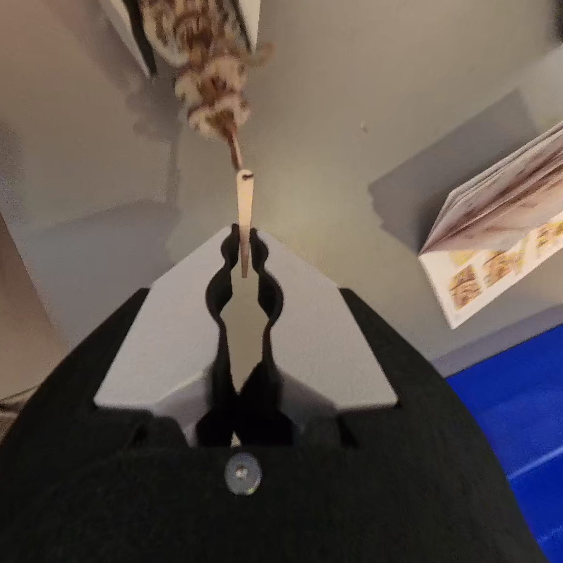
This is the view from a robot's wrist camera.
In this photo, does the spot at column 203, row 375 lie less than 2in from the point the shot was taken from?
No
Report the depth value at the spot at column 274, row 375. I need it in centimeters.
Roughly 7.2cm from the viewpoint.
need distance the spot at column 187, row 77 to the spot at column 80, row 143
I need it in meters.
Best guess: 0.103m.
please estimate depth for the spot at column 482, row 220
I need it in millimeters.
About 238mm from the camera.
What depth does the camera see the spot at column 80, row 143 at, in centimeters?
I'd estimate 18.0cm.
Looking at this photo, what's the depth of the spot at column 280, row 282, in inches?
About 3.9in from the camera.
